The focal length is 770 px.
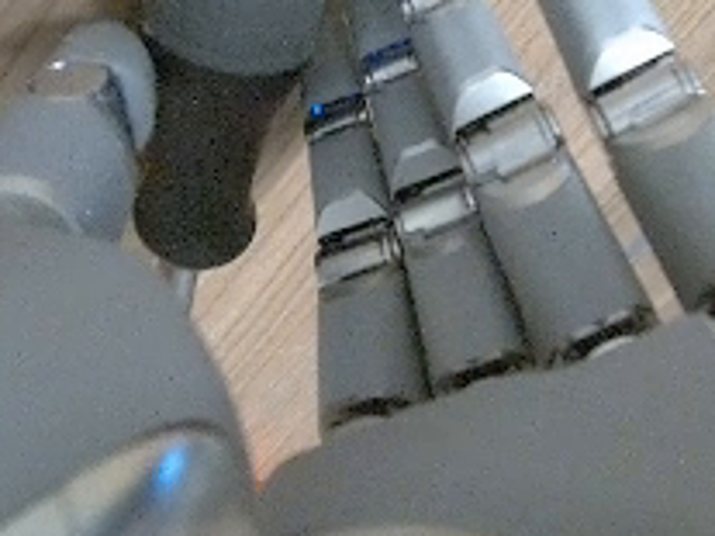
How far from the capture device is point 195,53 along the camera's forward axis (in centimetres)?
12.7

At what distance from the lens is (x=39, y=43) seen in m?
0.148

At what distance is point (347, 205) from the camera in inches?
4.92

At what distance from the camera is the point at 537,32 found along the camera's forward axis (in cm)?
22.0

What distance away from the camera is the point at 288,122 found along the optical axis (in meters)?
0.196

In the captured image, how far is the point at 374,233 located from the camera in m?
0.122

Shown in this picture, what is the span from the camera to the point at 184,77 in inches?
5.17

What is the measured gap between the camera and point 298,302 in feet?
0.848
